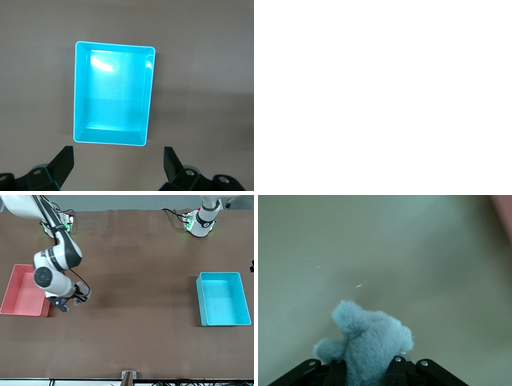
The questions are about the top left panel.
gripper tip distance to the blue container at (113,96): 17.0 inches.
